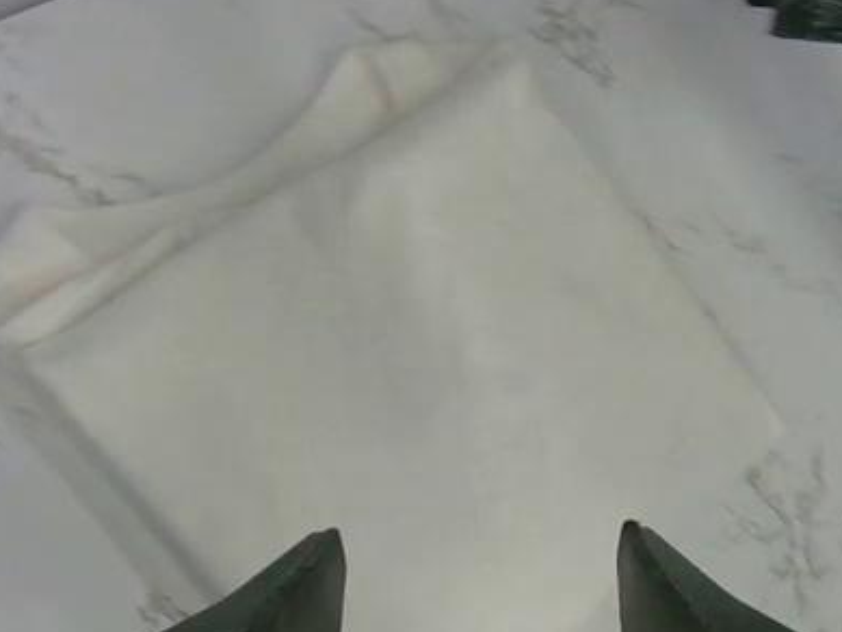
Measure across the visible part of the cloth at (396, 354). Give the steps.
True span ~ 23.3 cm
Opposite edges: (167, 545), (605, 181)
Apparent span = sqrt((605 - 167)**2 + (545 - 181)**2) = 570 px
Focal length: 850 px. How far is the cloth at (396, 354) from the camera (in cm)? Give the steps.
Depth = focal length * true span / apparent span = 850 * 23.3 / 570 = 34.7 cm
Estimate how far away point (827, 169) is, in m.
0.45
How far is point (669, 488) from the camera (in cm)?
36.5
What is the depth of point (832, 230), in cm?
44.7
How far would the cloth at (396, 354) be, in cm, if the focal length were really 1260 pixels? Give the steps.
Depth = focal length * true span / apparent span = 1260 * 23.3 / 570 = 51.5 cm
